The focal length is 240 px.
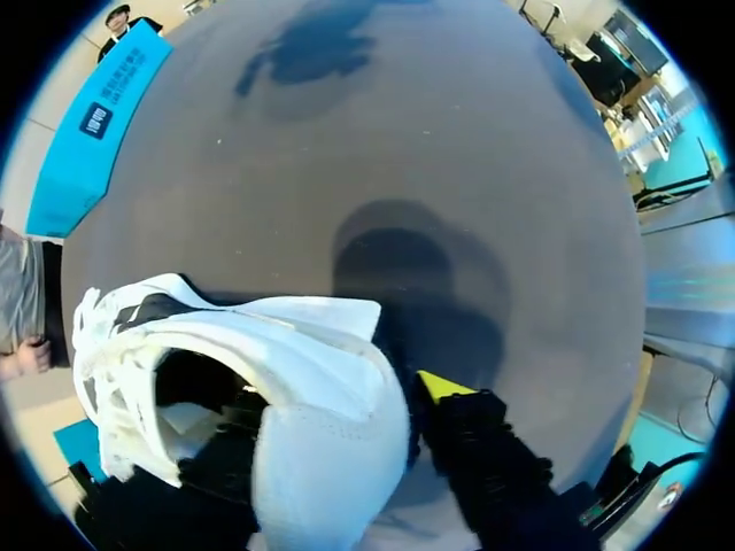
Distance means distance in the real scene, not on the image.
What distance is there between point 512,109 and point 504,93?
2.0 cm

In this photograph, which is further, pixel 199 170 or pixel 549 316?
pixel 199 170

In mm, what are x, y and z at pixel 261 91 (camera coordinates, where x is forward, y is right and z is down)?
(152, -93, -170)

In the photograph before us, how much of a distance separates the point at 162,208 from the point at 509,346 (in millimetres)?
299

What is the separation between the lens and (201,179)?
0.15m

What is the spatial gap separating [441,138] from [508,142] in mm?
54

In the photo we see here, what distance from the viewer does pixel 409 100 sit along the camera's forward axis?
0.14 metres

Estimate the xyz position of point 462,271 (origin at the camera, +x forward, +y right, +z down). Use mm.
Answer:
(137, 57, -6)

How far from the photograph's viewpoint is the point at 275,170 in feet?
0.48

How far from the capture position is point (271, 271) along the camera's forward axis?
14.5 centimetres

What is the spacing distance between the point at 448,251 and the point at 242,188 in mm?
146

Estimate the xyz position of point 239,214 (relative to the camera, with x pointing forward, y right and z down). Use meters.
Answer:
(0.149, -0.088, -0.047)

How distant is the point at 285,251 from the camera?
0.476 ft

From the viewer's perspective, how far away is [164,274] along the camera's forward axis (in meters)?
0.15

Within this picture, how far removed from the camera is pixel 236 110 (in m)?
0.15

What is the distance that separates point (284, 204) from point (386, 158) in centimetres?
7.2

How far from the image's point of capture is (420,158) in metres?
0.14

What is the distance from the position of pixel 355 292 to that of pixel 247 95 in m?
0.20

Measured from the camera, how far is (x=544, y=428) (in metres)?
0.13
